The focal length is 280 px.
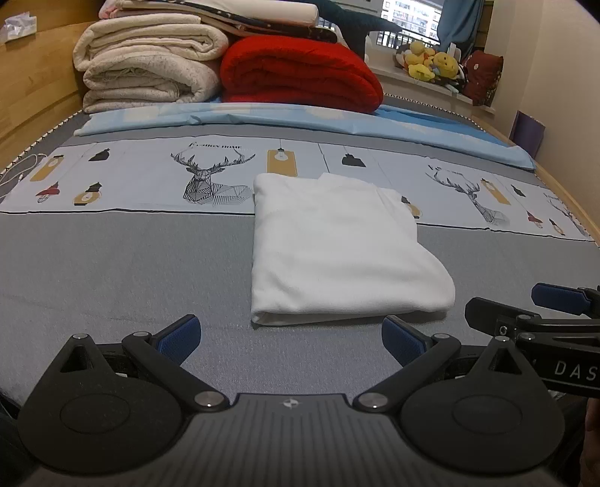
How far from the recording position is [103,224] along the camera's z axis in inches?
14.74

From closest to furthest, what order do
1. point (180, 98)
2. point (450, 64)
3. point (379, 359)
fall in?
point (379, 359), point (180, 98), point (450, 64)

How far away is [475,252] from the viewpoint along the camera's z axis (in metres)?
0.428

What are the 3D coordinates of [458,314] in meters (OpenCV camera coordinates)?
(0.223, 0.086, 0.325)

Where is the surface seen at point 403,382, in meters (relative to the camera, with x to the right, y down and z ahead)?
(0.030, 0.036, 0.067)

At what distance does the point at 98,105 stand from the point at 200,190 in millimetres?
759

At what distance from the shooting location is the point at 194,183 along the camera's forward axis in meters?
0.477

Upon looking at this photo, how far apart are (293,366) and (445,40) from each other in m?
2.263

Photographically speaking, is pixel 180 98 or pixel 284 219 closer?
pixel 284 219

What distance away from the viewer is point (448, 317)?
0.320m

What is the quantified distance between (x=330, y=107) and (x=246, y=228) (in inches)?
27.74

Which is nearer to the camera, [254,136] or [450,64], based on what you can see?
[254,136]

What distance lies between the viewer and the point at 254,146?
612 mm

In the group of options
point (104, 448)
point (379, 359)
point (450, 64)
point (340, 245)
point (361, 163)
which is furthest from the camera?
point (450, 64)

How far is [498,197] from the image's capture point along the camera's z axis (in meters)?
0.617

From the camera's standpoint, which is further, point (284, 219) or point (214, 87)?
point (214, 87)

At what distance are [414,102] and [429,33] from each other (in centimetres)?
105.5

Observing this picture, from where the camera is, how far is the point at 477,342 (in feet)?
0.945

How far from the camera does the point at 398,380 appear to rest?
2.66 inches

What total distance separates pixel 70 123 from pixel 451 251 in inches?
47.62

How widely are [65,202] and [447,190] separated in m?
0.826

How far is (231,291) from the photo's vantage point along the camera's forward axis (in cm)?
32.0

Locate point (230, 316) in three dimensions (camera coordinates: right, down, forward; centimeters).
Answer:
(-6.8, 7.2, 29.6)
